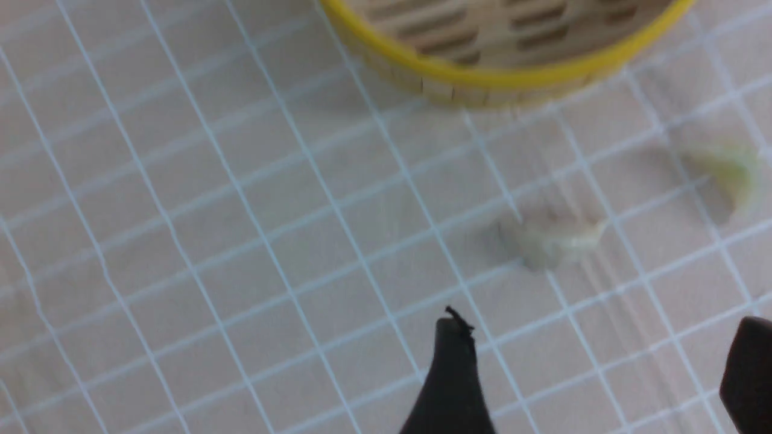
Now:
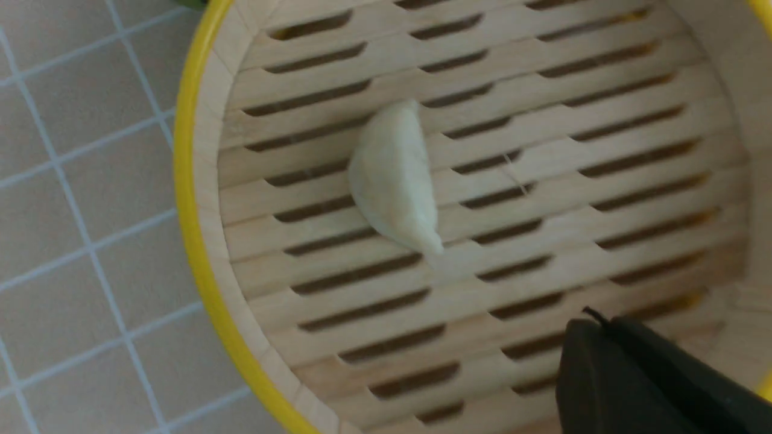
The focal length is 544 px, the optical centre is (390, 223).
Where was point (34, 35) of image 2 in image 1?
out of view
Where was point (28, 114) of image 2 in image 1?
out of view
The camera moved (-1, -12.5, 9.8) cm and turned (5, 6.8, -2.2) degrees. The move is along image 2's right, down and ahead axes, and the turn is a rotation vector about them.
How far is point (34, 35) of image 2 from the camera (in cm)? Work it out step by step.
In image 1: out of view, so can't triangulate
Depth by eye ≈ 24.4 cm
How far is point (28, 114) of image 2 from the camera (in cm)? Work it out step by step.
In image 1: out of view, so can't triangulate
Depth by eye ≈ 24.0 cm
